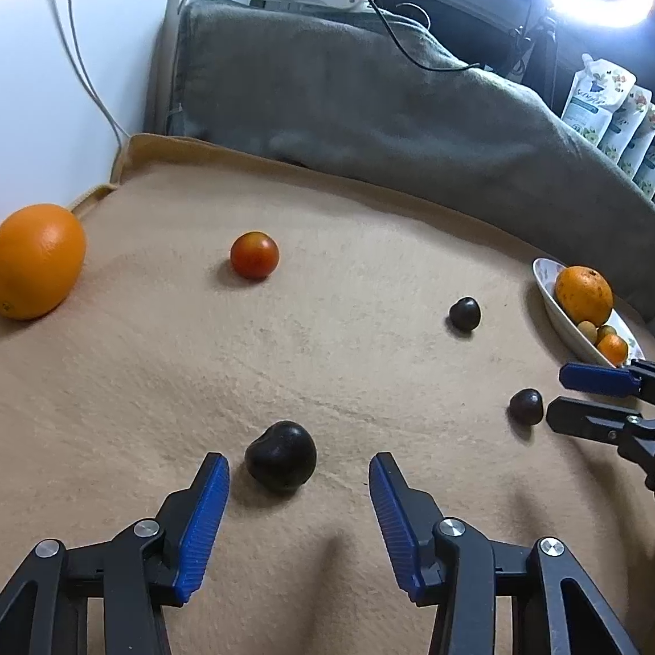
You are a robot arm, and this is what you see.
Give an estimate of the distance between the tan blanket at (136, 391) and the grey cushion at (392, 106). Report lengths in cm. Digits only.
33.2
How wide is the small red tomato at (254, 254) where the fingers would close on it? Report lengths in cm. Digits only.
3.1
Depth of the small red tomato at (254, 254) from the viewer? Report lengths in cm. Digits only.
20.5
